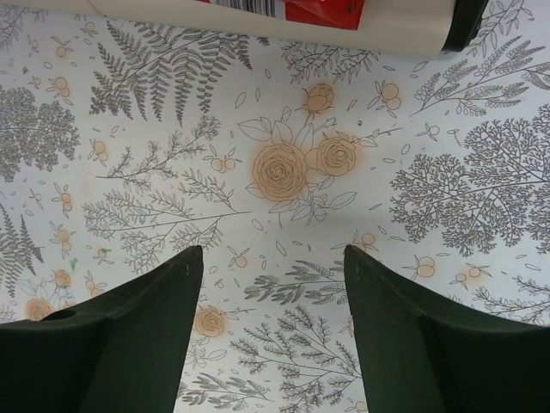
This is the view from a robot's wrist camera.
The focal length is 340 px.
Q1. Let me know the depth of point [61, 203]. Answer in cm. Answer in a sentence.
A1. It's roughly 29.9 centimeters from the lens.

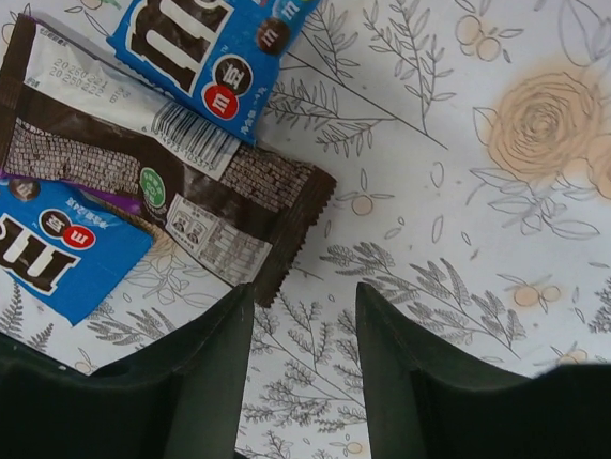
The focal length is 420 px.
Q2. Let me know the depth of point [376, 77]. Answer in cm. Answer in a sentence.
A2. It's roughly 16.2 centimeters from the lens.

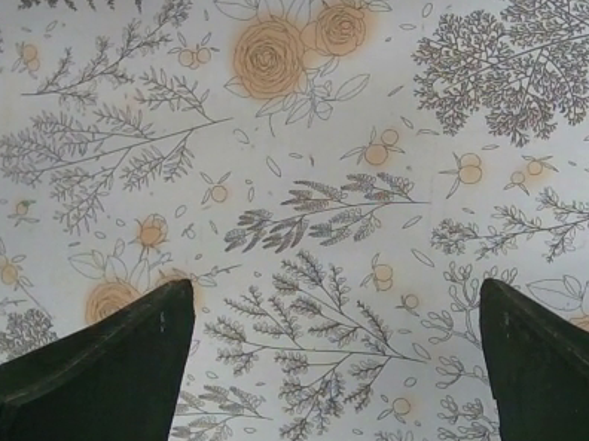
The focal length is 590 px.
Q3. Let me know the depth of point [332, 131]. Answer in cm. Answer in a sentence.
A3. It's roughly 30.1 centimeters from the lens.

